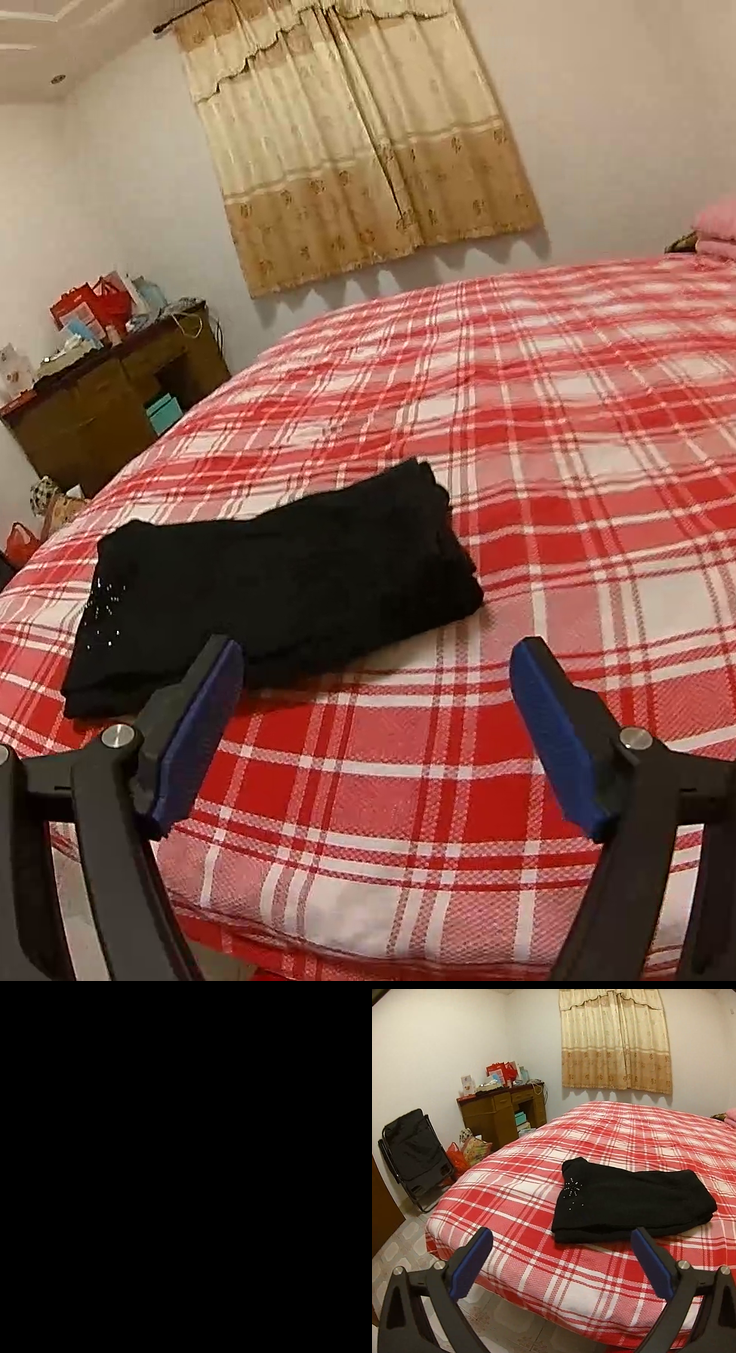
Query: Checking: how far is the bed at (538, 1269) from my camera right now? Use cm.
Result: roughly 19cm
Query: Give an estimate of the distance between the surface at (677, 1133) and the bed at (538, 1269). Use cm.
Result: roughly 78cm
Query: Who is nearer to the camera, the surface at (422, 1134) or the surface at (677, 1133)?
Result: the surface at (677, 1133)
